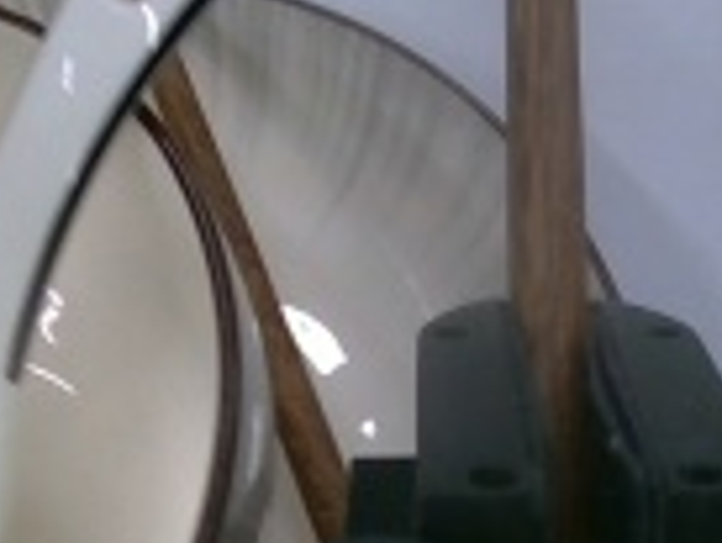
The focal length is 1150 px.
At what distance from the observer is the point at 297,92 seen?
0.186 m

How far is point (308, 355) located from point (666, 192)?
6.8 cm

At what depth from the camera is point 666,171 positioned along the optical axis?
19.5 centimetres

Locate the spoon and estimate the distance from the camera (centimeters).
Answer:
(18, 224), 13.5 centimeters

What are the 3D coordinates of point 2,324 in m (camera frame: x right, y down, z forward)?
(-0.042, 0.006, 0.138)

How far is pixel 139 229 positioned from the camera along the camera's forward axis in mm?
133

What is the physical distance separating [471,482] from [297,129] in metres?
0.116

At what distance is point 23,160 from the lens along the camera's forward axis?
13.3cm

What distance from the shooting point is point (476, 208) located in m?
0.170

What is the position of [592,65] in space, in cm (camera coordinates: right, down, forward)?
(4.2, -3.7, 20.6)

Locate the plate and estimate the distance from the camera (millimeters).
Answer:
(387, 139), 179 millimeters

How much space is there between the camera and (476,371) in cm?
9.2

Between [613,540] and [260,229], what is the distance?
11.1 centimetres

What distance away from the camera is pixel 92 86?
5.02 inches

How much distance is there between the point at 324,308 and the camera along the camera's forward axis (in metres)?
0.178
